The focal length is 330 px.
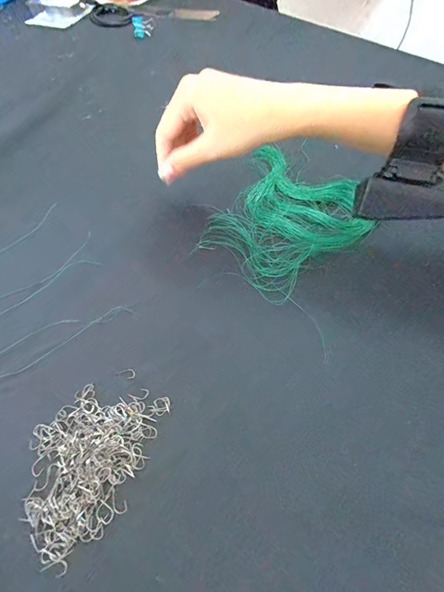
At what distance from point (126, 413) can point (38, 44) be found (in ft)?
2.07

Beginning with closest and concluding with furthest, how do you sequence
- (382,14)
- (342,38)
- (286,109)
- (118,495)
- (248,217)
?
(118,495) < (286,109) < (248,217) < (342,38) < (382,14)

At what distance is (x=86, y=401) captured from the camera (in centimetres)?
22.7

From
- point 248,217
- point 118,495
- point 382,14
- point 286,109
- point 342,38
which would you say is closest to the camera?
point 118,495

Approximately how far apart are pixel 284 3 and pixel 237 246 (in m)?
1.64

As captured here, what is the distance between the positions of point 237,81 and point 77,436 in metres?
0.27

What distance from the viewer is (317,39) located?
592 mm

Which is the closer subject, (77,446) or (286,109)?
(77,446)

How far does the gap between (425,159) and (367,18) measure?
1242 mm

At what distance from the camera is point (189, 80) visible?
247 millimetres

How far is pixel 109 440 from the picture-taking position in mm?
212

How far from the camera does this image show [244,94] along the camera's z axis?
241 millimetres

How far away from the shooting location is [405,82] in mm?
541

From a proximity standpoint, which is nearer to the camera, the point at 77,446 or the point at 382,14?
the point at 77,446

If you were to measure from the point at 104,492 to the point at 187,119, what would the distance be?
264 mm

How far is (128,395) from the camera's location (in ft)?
0.75

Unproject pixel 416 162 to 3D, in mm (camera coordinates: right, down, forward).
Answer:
(141, -97, 241)

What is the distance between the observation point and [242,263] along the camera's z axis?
29.6 cm

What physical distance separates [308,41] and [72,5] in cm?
42.7

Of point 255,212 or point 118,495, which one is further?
point 255,212

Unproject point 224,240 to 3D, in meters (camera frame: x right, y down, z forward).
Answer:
(0.003, -0.052, 0.310)

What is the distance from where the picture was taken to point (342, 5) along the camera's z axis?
123.2cm

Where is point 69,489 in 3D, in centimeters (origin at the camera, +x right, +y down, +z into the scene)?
(-9.0, 11.5, 19.7)
